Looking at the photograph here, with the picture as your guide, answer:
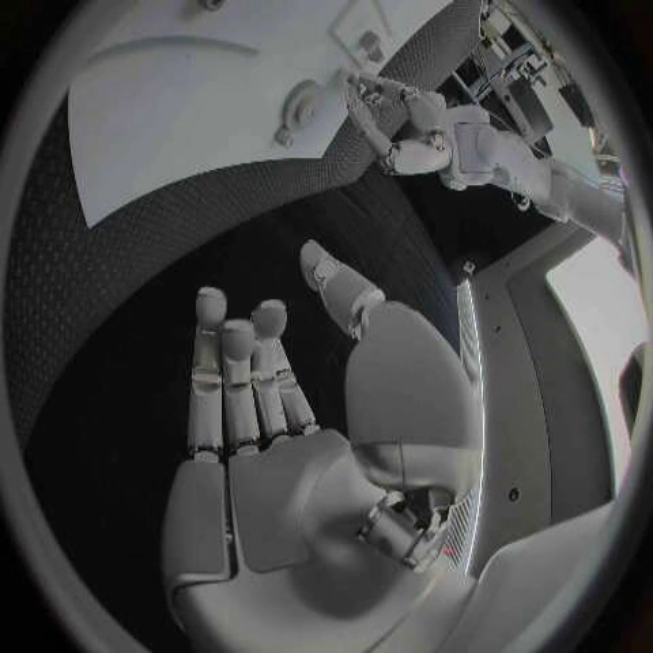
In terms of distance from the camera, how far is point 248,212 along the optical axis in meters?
0.304

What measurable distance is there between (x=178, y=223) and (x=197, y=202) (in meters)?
0.034

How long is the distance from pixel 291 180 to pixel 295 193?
0.066 metres

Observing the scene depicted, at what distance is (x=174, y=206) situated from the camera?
0.154 metres

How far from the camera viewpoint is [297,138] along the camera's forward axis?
0.740 feet

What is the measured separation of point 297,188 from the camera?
0.390 meters

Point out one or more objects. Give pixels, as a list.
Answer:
- board (177, 110)

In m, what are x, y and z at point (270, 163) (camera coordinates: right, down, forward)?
(-0.084, -0.212, 0.246)

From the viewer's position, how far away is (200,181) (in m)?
0.163

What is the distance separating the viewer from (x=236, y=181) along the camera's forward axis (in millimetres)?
216

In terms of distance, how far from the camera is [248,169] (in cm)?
21.7

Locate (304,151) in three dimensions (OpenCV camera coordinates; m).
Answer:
(-0.032, -0.252, 0.272)

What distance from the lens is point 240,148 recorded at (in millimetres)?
166

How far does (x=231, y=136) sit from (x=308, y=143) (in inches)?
6.50

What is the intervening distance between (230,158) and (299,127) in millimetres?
111
